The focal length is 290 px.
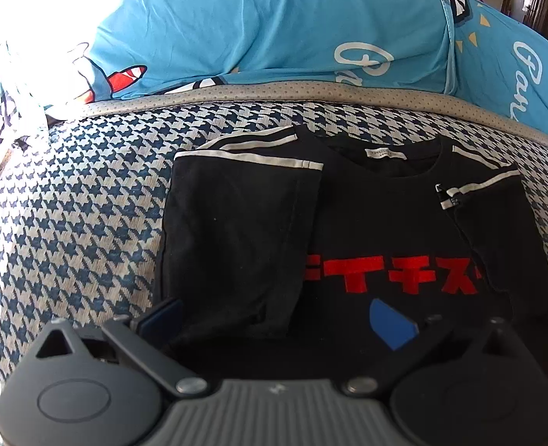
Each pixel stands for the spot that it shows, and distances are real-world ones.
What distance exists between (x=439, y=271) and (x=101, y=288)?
0.262 m

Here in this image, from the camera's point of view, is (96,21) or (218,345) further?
(96,21)

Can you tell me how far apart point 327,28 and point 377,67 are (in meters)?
0.081

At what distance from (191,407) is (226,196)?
176mm

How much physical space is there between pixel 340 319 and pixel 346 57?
31.1 centimetres

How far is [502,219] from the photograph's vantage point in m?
0.214

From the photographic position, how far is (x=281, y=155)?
0.253m

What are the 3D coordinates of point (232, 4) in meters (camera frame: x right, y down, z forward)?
(-0.052, -0.268, 0.277)

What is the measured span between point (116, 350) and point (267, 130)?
0.800 ft

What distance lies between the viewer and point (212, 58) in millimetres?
324

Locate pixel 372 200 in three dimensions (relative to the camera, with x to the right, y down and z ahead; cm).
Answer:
(8.1, -1.8, 22.7)

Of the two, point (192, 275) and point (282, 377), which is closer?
point (282, 377)

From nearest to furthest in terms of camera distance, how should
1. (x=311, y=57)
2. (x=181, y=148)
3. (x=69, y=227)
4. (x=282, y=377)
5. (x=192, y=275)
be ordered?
1. (x=282, y=377)
2. (x=192, y=275)
3. (x=69, y=227)
4. (x=181, y=148)
5. (x=311, y=57)

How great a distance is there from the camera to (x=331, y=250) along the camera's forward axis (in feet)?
0.676

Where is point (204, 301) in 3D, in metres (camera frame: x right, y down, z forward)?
(-0.045, 0.050, 0.176)

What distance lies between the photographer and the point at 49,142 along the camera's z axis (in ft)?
0.951

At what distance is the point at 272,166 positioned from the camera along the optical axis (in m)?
0.232

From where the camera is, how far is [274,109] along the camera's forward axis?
1.010ft

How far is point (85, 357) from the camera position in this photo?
0.062 m

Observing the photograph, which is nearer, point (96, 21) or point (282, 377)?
point (282, 377)

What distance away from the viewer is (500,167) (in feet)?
0.807

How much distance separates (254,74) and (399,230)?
0.831ft

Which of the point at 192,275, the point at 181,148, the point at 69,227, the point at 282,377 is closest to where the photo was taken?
the point at 282,377
